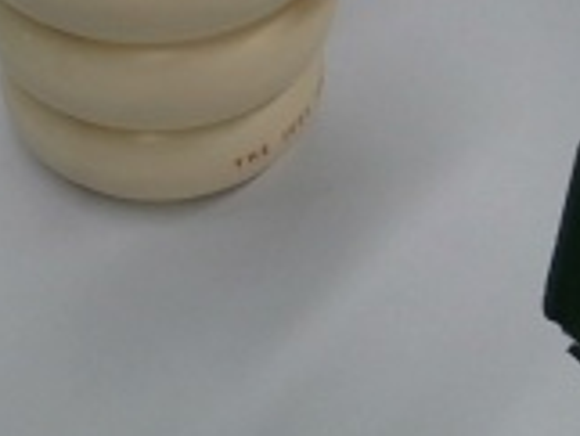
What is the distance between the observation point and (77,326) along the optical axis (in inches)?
8.28

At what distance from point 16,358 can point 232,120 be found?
8.7 centimetres

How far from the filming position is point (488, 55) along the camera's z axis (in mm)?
285

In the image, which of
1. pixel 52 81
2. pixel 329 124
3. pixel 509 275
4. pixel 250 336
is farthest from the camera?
pixel 329 124

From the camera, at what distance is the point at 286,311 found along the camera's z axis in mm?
221

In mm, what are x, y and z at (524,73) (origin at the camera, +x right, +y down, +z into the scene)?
(76, -49, 282)

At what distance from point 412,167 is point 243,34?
8.5cm

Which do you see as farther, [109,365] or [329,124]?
[329,124]

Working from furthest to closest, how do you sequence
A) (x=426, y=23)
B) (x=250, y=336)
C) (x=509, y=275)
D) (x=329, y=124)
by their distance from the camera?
(x=426, y=23) → (x=329, y=124) → (x=509, y=275) → (x=250, y=336)

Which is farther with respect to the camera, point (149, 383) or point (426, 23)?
point (426, 23)

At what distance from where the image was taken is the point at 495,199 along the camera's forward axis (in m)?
0.250

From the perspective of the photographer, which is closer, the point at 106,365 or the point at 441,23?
the point at 106,365

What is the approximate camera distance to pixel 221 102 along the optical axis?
201 mm

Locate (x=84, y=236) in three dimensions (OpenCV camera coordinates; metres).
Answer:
(-0.061, 0.006, 0.227)

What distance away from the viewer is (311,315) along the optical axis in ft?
0.727

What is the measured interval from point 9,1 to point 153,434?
0.371 feet

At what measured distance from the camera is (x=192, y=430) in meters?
0.199

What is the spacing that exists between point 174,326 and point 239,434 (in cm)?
3.3

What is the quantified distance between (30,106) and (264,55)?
0.070 meters

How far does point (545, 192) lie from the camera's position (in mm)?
254

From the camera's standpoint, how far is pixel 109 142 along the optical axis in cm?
21.0

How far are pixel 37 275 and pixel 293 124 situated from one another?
3.40 inches

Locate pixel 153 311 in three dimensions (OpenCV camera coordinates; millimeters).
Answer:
(-38, 26, 216)
